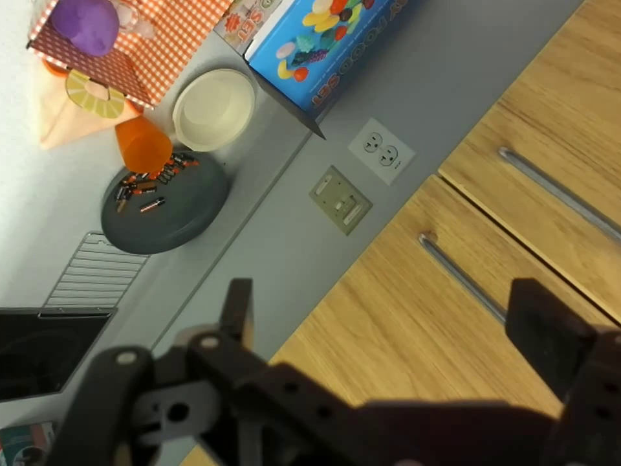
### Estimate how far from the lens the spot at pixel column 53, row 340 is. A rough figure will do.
1025 mm

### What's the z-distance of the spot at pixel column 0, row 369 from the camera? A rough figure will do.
986 mm

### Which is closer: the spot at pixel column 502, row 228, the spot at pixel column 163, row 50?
the spot at pixel column 502, row 228

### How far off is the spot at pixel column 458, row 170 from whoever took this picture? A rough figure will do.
353 mm

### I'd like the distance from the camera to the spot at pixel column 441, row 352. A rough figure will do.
353 mm

